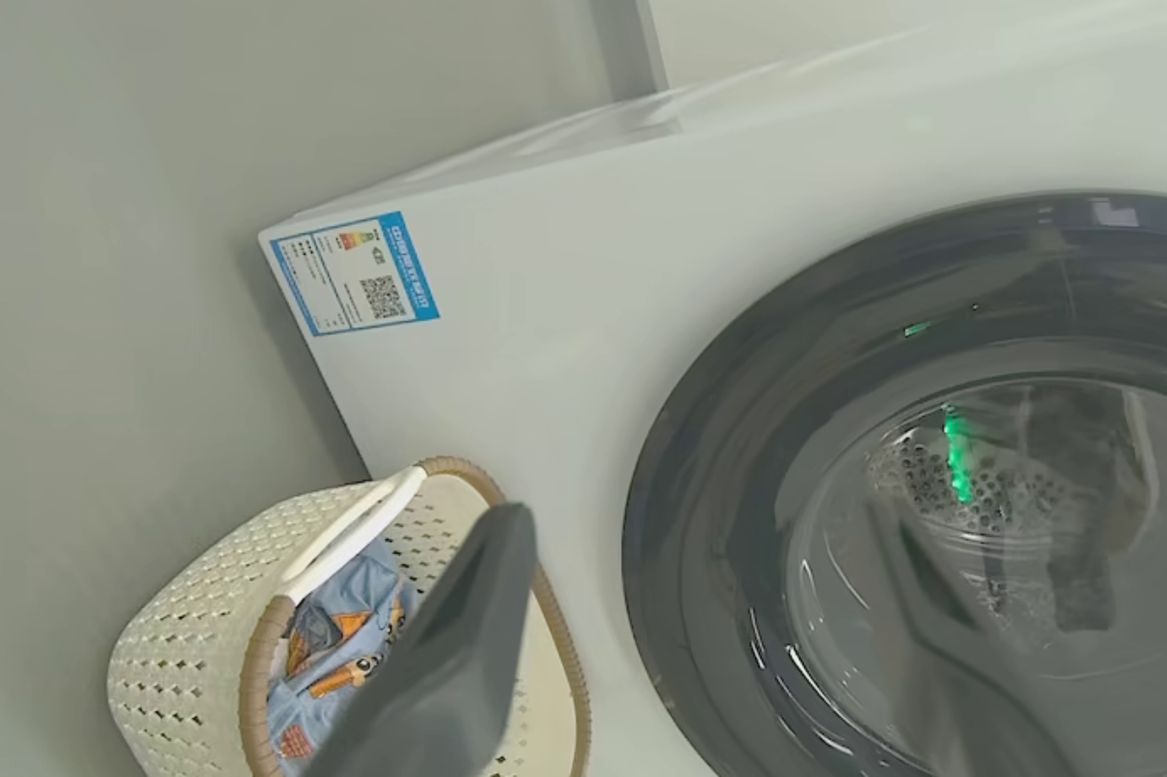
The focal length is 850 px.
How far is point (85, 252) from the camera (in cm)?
44.4
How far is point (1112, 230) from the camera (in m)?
0.34
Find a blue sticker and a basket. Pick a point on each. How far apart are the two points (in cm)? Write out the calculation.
Blue sticker: at (348, 266), depth ≈ 50.2 cm
Basket: at (198, 642), depth ≈ 39.7 cm
Offset across the image ≈ 19.4 cm
Depth offset = 50.2 − 39.7 = 10.5 cm
Total distance = √(offset across the image² + depth offset²) = √(19.4² + 10.5²) = 22.1 cm
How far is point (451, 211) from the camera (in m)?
0.47
